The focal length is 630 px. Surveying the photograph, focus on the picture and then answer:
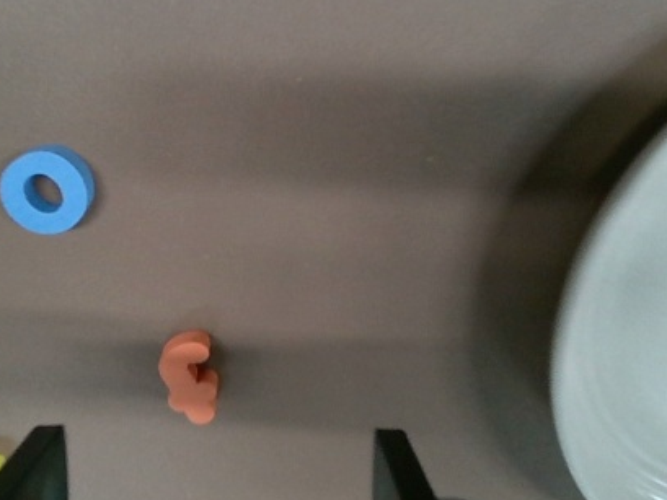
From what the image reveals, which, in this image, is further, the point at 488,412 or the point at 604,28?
the point at 488,412

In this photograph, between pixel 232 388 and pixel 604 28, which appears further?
pixel 232 388

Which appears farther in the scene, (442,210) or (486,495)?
(486,495)

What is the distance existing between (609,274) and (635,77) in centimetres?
5.8

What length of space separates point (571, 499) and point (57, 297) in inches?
7.72

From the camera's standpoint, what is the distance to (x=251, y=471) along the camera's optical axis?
8.89 inches

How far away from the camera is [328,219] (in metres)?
0.19

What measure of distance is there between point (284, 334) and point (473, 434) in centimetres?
7.7

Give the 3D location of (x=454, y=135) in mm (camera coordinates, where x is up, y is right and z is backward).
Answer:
(33, 34, -183)

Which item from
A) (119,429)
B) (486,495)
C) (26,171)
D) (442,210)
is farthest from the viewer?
(486,495)

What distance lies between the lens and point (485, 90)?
0.586 ft

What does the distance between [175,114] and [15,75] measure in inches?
1.77

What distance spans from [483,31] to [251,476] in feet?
0.54

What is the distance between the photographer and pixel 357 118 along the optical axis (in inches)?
7.02

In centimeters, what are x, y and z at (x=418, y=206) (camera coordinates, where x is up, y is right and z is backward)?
(1.3, 2.5, -19.1)

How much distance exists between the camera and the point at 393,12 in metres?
0.17

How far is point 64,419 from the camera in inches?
8.25

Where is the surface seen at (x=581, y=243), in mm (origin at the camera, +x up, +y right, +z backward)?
(2, 75, -201)

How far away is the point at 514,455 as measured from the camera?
23.2cm

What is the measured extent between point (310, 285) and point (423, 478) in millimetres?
78

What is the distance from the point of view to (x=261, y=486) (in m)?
0.23

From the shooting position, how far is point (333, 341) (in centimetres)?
20.7

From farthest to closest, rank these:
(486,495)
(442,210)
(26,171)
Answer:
(486,495)
(442,210)
(26,171)
